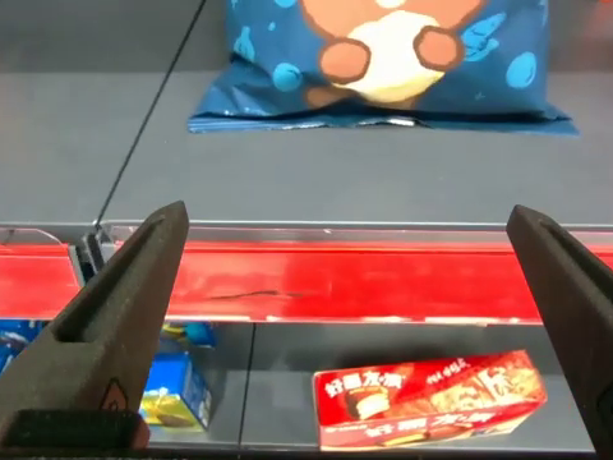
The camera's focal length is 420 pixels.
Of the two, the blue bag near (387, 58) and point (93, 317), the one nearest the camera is point (93, 317).
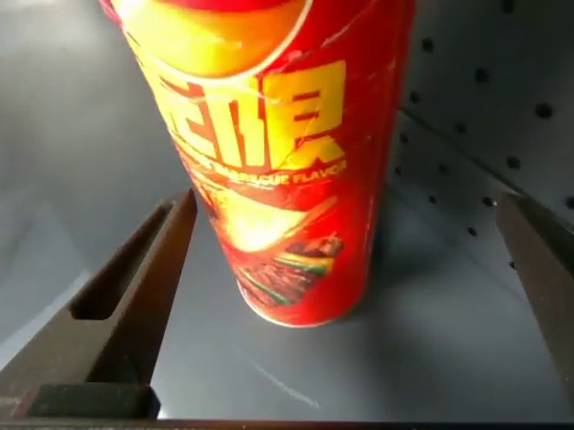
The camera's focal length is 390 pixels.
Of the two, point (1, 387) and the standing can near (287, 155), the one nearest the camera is point (1, 387).
